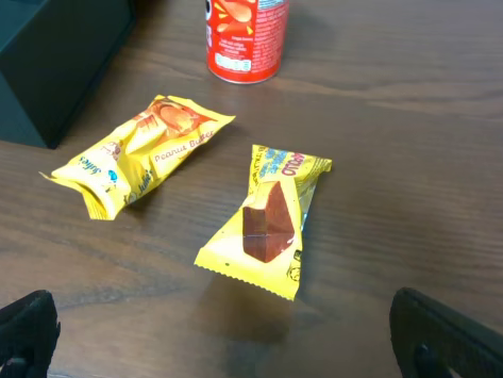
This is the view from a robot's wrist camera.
Query: How far must the jaws travel forward to reach the level of the yellow packet at pixel column 126, row 165?
Result: 12.4 cm.
Query: If the gripper were to line up with the can at pixel column 246, row 21, would it shift left or right?
Result: Right.
Query: Ignoring left-right and up-down, how far ahead of the fingers along the approach axis is the can at pixel column 246, row 21?
Result: 20.8 cm.
Query: Would the tool's pointing direction hit within 4 cm of the yellow packet at pixel column 126, row 165?
Result: No.
